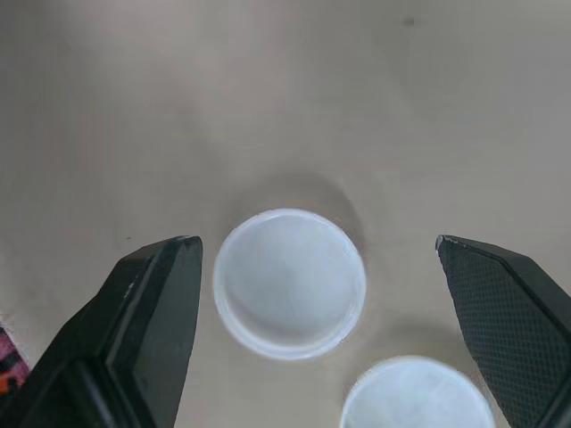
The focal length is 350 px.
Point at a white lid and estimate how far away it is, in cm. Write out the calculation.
Position in the image: (290, 284)
Edge pixels: (213, 284), (365, 284)
Size in the image = 365 - 213 = 152 px
Physical size ≈ 5.8 cm
Depth = focal length × physical size / size in the image = 350 × 5.8 / 152 = 13.4 cm
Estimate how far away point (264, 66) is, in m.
0.150
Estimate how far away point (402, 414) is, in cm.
12.4
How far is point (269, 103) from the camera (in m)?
0.148
